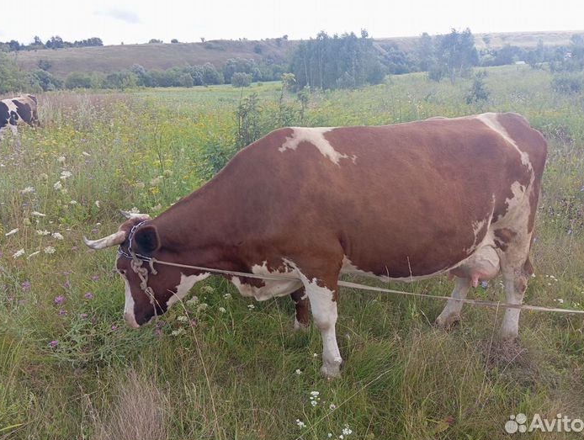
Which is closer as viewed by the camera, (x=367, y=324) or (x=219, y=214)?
(x=219, y=214)

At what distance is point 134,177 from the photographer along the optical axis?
20.4ft

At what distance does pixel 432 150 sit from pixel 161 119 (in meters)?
8.68

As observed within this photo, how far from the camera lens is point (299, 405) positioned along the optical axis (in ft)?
10.4

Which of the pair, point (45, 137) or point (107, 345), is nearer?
point (107, 345)

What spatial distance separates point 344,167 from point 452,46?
145 ft

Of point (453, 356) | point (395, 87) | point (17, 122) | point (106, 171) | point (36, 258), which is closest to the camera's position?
point (453, 356)

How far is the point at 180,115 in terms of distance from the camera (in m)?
12.2

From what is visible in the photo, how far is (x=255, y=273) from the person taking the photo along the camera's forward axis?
350 centimetres

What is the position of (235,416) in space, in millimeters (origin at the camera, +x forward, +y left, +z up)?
(3025, 395, -1362)

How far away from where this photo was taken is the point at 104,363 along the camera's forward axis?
11.5 ft

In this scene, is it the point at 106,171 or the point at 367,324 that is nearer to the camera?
the point at 367,324

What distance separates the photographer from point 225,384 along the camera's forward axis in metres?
3.36

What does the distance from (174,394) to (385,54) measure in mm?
62357

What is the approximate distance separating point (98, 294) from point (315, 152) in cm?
239

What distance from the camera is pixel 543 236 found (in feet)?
18.1

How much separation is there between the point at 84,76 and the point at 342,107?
36.9 meters

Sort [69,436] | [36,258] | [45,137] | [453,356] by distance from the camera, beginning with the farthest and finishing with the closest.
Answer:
1. [45,137]
2. [36,258]
3. [453,356]
4. [69,436]

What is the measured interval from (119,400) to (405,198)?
8.41 ft

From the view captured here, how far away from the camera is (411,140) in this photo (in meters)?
3.57

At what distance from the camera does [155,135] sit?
7.53 m

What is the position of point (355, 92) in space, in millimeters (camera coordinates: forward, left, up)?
(23697, -3472, 6992)

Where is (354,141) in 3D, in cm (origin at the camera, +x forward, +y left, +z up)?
(346, -50, 62)
